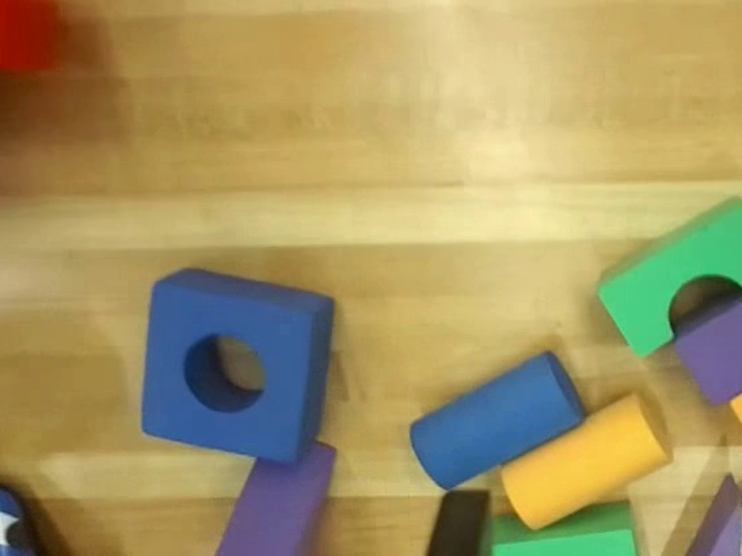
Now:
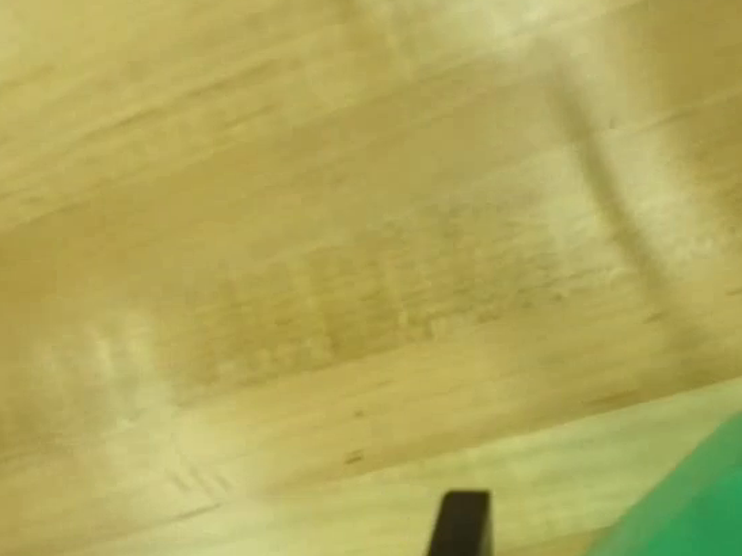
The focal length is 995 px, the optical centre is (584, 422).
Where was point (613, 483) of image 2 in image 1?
[664, 218]
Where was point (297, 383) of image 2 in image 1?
[524, 130]
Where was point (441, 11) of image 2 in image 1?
out of view
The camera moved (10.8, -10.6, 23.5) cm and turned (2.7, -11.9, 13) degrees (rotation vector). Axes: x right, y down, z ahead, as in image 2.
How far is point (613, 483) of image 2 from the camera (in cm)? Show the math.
Match in image 1: (664, 218)
Lens distortion: small
Corrected for the turn = (664, 218) rotated by (-2.7, 11.9, -13) degrees = (830, 223)
Shift in y = 223 - 483 = -260 px
Pixels from centre = 223 - 422 = -199 px
Depth = (focal length * move down - pixels from centre * move ahead) / shift = (995 * (-10.6) - (-199) * 23.5) / (-260) = (-10547 - (-4676.5)) / (-260) = -5870.5 / (-260) = 22.6 cm
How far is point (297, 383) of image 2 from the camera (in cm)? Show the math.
Match in image 1: (524, 130)
Lens distortion: small
Corrected for the turn = (524, 130) rotated by (-2.7, 11.9, -13) degrees = (671, 177)
Shift in x = 671 - 297 = 374 px
Pixels from centre = 671 - 584 = 87 px
Depth = (focal length * move right - pixels from centre * move ahead) / shift = (995 * 10.8 - 87 * 23.5) / 374 = (10746 - 2044.5) / 374 = 8701.5 / 374 = 23.3 cm
